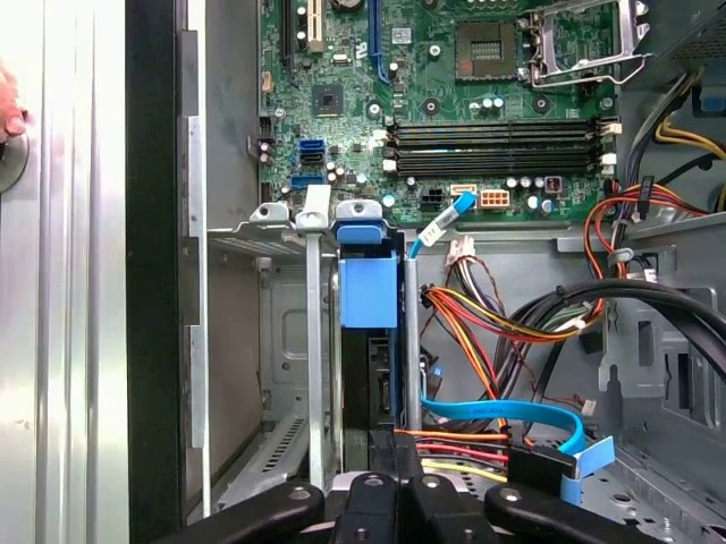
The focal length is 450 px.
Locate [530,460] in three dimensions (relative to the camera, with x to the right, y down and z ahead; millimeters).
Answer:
(43, 47, 115)

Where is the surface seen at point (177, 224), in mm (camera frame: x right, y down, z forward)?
(-66, -19, 160)

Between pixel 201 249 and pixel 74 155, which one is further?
pixel 74 155

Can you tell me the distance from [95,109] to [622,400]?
17.54 inches

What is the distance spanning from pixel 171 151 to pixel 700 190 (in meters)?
0.341

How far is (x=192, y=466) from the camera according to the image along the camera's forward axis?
164 millimetres

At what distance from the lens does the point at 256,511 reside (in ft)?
0.319

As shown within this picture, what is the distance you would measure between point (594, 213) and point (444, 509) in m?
0.254

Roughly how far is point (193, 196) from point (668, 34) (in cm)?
28.5

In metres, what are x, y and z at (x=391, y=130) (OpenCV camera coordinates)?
(0.019, -0.099, 0.300)

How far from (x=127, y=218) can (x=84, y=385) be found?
24.9 cm

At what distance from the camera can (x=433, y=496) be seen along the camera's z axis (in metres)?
0.104

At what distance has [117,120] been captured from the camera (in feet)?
1.130

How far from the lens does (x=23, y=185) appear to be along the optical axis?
346 mm

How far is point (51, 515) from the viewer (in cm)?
34.4

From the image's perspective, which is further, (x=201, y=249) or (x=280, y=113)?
(x=280, y=113)

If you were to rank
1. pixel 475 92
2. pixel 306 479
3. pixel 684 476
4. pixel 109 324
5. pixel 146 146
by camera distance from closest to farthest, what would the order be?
1. pixel 146 146
2. pixel 306 479
3. pixel 684 476
4. pixel 475 92
5. pixel 109 324

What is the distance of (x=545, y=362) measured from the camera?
32.0 cm

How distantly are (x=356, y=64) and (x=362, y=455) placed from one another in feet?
0.862

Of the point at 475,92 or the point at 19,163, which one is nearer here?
the point at 475,92

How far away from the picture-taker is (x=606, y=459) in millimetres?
134

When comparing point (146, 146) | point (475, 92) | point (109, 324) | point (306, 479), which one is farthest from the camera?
point (109, 324)

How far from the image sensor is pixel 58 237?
0.345 meters
